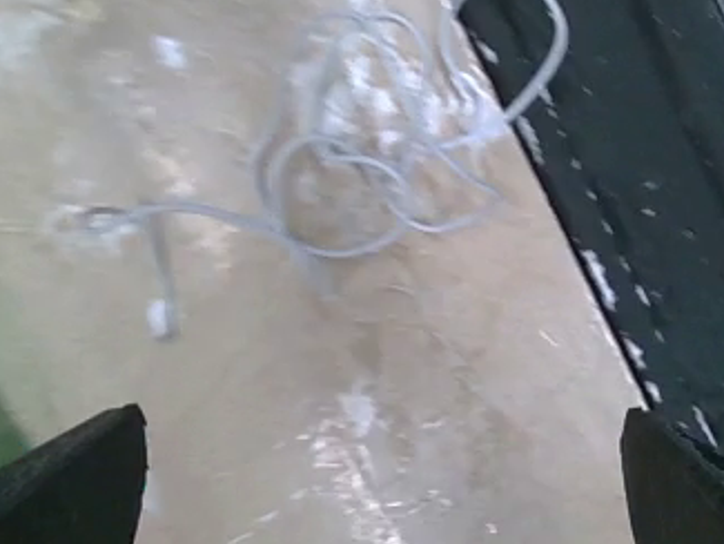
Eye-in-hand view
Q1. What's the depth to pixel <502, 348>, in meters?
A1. Approx. 0.241 m

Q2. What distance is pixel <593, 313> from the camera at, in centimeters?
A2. Approx. 23.9 cm

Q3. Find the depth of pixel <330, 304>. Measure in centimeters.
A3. Approx. 24.1 cm

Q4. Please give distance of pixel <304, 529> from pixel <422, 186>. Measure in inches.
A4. Approx. 4.1 in

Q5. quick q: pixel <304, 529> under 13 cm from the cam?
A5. Nope

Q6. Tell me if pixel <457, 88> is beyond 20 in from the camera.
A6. Nope

